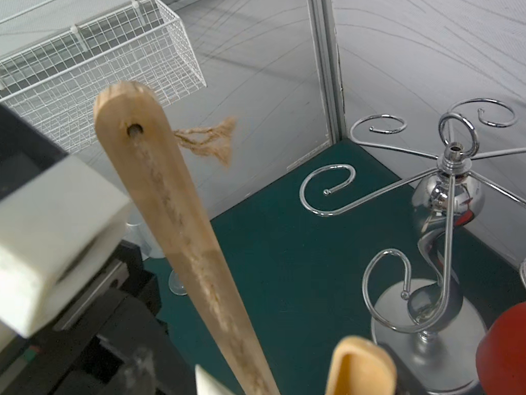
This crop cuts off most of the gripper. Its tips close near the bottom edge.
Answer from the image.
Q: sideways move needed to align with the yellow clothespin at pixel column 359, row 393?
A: I'd say 0.9 in right.
